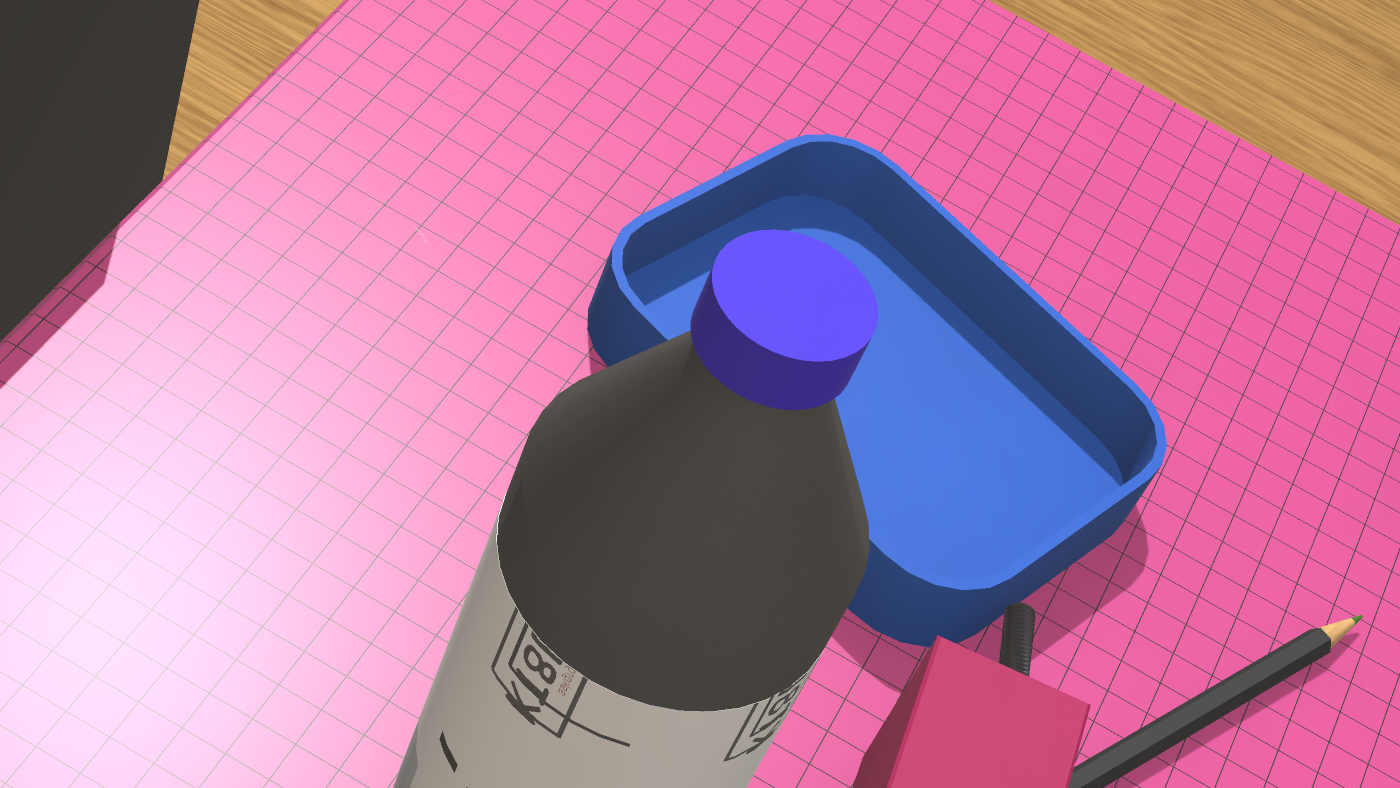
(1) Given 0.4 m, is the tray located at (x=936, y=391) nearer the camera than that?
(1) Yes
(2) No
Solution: (2)
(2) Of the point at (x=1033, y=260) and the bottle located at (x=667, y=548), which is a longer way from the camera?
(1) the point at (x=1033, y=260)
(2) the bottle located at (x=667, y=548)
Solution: (1)
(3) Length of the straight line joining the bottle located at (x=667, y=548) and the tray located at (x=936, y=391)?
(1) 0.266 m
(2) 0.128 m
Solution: (1)
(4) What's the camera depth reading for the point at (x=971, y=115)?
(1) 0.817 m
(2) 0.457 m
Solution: (1)
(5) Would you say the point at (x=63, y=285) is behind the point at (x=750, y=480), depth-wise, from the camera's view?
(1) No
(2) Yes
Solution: (2)
